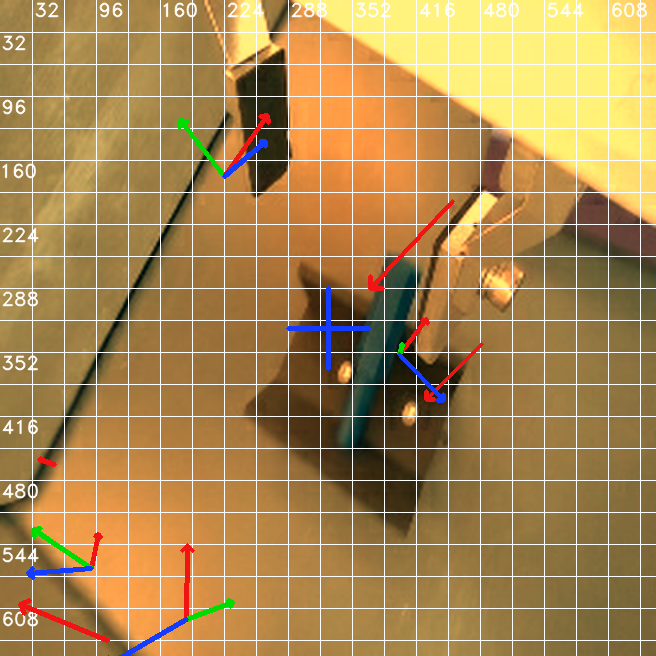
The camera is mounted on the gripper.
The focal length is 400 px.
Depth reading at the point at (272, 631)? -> Approx. 26.5 centimeters
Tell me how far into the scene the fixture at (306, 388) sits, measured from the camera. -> Approx. 29.6 centimeters
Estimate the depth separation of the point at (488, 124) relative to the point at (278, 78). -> Approx. 19.1 centimeters
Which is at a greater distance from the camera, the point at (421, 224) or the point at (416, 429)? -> The point at (421, 224)
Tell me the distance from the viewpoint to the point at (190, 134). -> Approx. 36.3 centimeters
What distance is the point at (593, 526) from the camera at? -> Approx. 24.9 centimeters
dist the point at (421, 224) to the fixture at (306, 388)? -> Approx. 13.6 centimeters
